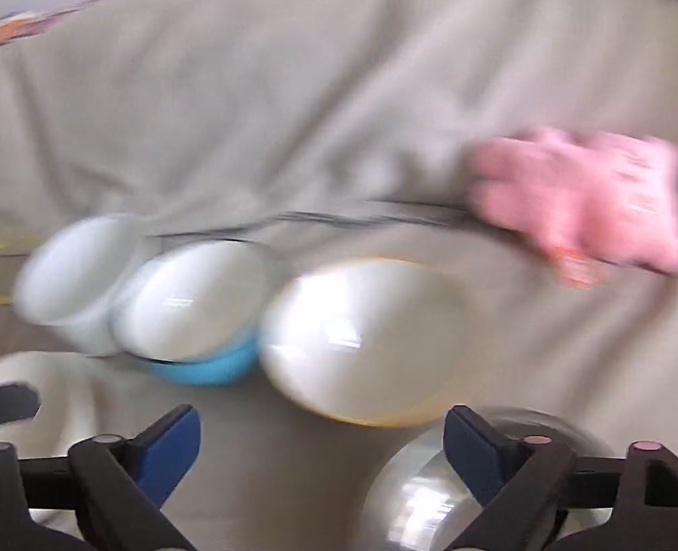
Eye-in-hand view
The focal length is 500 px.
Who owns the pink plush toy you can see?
Can't tell from the photo
Who is nearer to the camera, point 57,102 or point 646,275?
point 646,275
How far is the point at 584,195 from where the picture was taken?
0.468m
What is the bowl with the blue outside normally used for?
Holding or serving food
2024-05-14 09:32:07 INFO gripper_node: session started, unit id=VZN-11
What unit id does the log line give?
VZN-11
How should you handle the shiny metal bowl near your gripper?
Grip its rim firmly but gently, as it may be slippery
